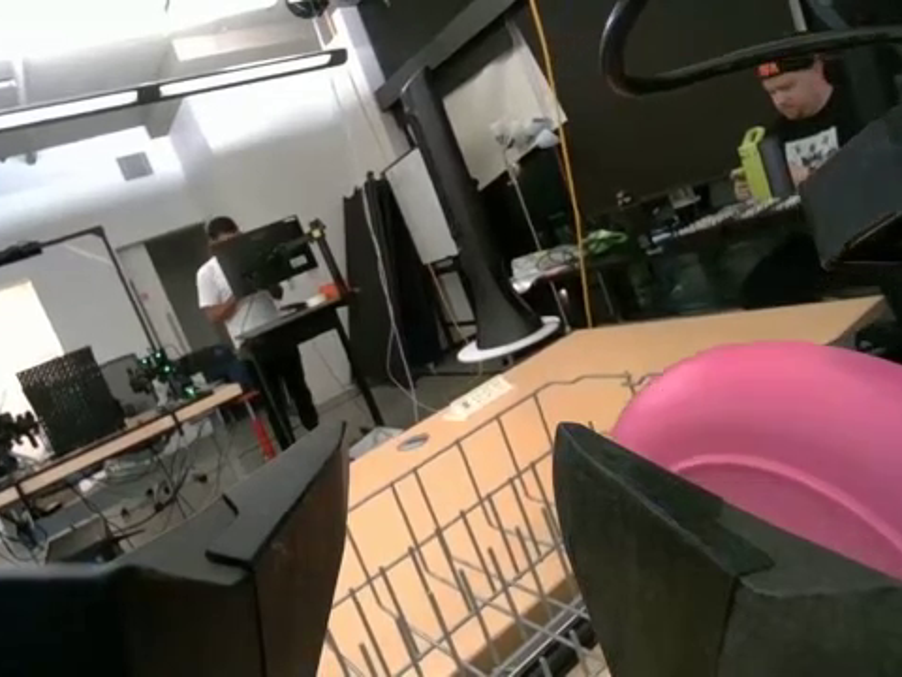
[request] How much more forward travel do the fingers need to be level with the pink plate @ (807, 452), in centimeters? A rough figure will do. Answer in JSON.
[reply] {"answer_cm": 8}
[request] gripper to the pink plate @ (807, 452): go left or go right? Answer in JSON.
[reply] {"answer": "right"}
